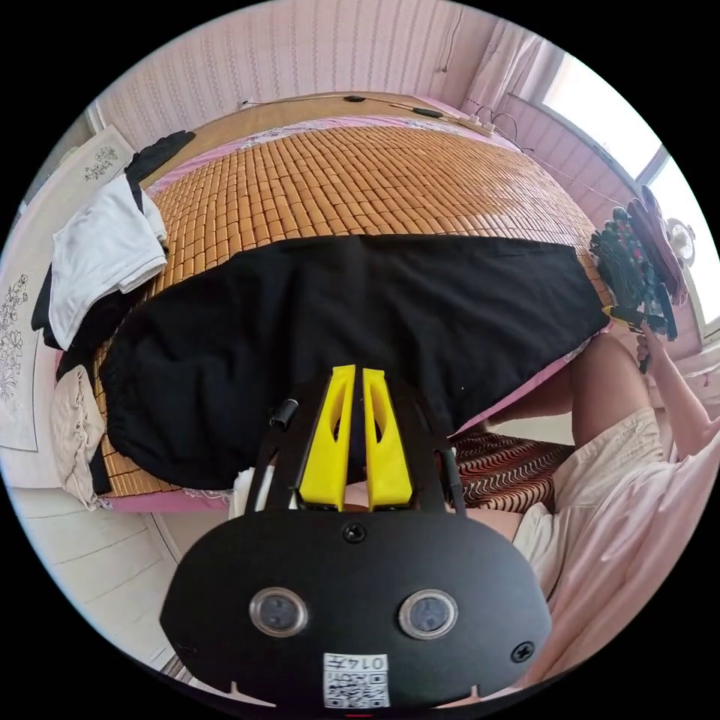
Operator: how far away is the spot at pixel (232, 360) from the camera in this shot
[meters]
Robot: I'd say 0.206 m.
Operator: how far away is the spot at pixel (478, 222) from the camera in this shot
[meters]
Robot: I'd say 0.316 m.
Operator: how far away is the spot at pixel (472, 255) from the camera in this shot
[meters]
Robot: I'd say 0.284 m.
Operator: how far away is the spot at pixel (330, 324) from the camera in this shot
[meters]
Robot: I'd say 0.232 m.
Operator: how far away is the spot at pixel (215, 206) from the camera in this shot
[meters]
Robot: I'd say 0.290 m.
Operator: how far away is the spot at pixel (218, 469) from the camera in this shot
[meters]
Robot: I'd say 0.178 m.
